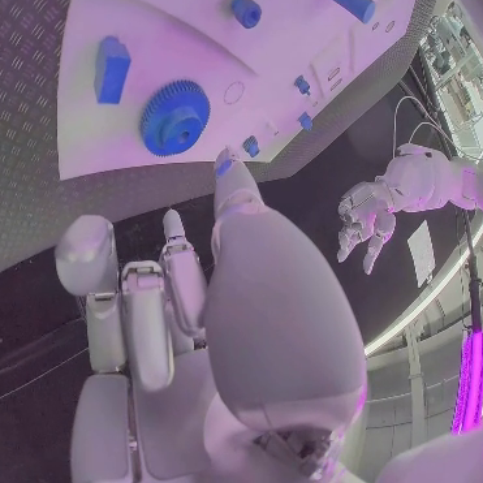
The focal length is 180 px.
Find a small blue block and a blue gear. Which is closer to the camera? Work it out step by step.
Small blue block: pixel (112, 68), depth ≈ 5.3 cm
Blue gear: pixel (177, 113), depth ≈ 11.2 cm
Depths: 5.3 < 11.2
Closer: small blue block
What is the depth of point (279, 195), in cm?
98.4
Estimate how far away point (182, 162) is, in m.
0.201
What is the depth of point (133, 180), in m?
0.171
